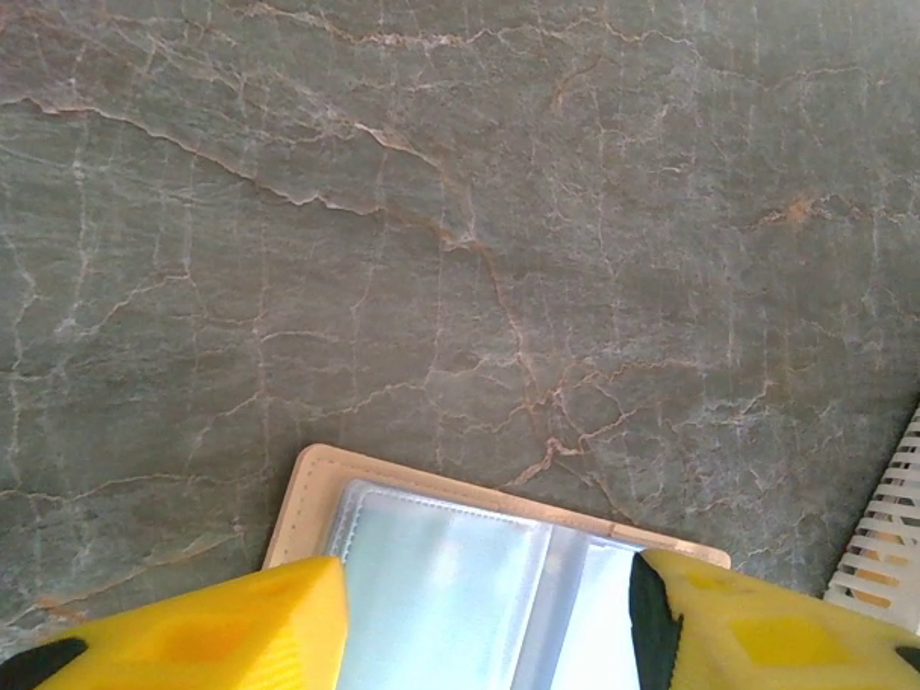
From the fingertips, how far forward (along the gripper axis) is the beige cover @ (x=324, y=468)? 4.6 centimetres
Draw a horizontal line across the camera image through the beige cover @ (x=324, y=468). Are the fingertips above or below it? below
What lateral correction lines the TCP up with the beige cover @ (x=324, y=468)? left: 3.8 centimetres
